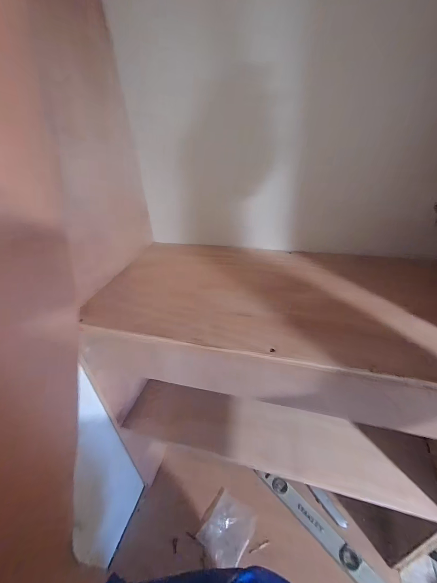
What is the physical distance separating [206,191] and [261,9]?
319 mm

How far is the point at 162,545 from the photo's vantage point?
769mm

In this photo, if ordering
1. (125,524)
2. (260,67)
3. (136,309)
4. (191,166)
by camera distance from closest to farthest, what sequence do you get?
(136,309)
(260,67)
(191,166)
(125,524)

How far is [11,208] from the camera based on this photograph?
0.594ft

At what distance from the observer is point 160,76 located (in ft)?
1.740

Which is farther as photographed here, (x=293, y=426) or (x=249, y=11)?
(x=293, y=426)

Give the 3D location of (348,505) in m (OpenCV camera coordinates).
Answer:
(0.382, 0.628, 0.790)

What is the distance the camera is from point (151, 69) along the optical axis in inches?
20.58

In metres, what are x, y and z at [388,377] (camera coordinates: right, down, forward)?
(0.216, 0.109, 0.343)

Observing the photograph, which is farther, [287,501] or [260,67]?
[287,501]

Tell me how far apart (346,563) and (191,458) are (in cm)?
48.7

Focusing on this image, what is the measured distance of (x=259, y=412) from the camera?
63.4cm

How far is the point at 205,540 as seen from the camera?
2.508 feet

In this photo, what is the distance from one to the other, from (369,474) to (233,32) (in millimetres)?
914

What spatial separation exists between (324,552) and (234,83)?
115.0cm

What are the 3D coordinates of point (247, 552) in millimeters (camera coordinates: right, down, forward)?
(78, 708, 732)

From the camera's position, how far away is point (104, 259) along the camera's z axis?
1.787 feet

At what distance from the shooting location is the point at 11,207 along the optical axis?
0.181m

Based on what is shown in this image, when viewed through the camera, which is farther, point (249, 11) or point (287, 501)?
point (287, 501)

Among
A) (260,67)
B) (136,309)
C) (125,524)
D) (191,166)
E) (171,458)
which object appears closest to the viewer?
(136,309)

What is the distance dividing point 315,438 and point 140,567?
607 mm

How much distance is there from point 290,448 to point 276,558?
1.235 feet

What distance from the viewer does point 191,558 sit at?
740mm
